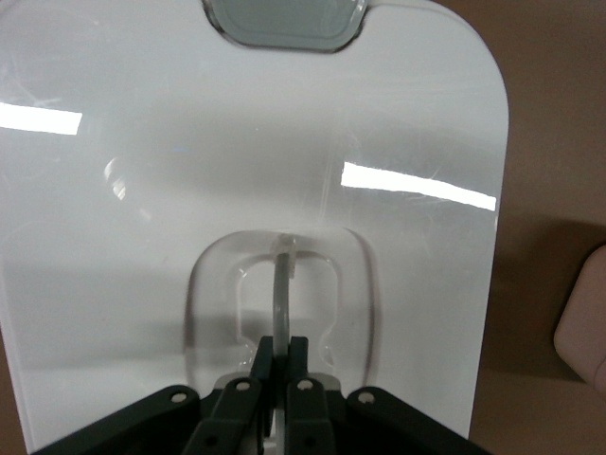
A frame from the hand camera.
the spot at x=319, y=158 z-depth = 0.155 meters.
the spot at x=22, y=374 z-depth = 0.145 meters.
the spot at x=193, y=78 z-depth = 0.137 meters.
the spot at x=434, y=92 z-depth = 0.161 meters.
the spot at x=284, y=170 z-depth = 0.153 meters.
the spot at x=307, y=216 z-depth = 0.160 meters.
